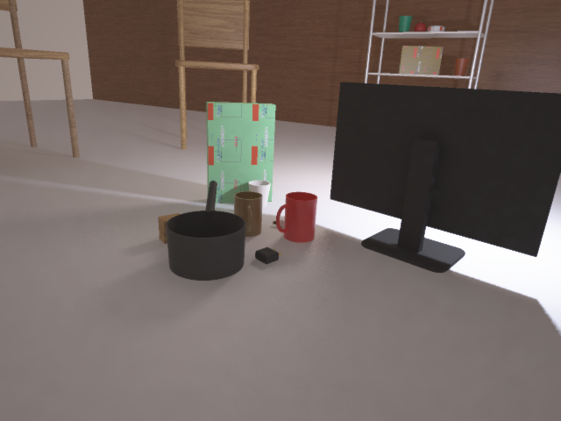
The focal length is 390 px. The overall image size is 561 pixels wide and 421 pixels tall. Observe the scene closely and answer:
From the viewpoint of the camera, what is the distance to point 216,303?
0.731 m

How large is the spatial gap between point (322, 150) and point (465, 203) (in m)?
1.505

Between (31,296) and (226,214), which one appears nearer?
(31,296)

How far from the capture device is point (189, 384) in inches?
21.14

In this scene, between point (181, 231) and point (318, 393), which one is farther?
point (181, 231)

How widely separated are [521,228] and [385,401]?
1.703 feet

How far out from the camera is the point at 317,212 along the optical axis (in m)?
1.251

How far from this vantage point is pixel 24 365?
1.827ft

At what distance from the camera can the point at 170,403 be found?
50.6cm

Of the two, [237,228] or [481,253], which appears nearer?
[237,228]

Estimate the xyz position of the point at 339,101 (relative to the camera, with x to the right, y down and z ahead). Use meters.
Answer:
(0.158, -0.292, 1.055)

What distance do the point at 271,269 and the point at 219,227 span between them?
0.171m

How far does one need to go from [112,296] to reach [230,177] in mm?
619

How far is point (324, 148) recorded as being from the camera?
2410mm

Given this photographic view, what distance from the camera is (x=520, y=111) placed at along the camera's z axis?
0.783 m

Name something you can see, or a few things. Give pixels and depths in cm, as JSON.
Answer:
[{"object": "charger", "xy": [267, 255], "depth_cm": 88.5}, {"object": "box", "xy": [239, 146], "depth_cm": 125.1}, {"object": "mug", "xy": [250, 210], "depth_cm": 98.6}]

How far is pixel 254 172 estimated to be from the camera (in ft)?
4.235

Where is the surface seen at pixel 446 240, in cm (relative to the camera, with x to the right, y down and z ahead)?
(45.4, 8.3, 107.6)
